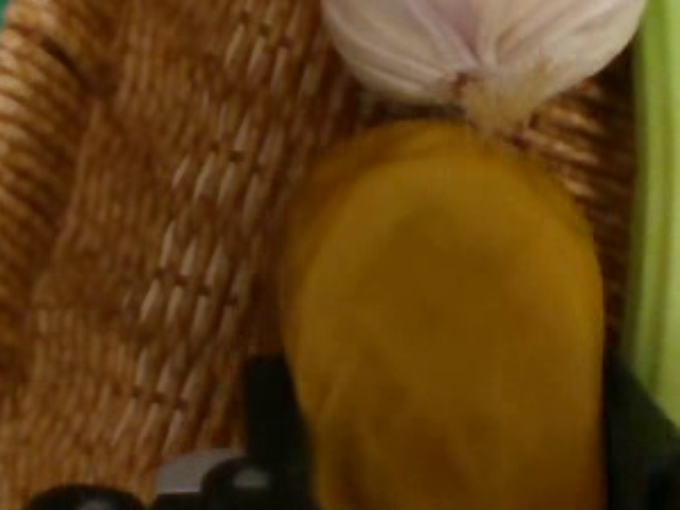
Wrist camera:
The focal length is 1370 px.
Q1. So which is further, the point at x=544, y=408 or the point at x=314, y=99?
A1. point at x=314, y=99

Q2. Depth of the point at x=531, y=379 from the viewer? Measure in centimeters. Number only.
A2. 17.7

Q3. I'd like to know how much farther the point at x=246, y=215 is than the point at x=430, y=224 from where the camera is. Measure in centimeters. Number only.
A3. 3.4

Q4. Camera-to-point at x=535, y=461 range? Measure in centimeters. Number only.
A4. 17.4

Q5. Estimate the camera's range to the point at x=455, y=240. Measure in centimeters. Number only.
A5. 18.1

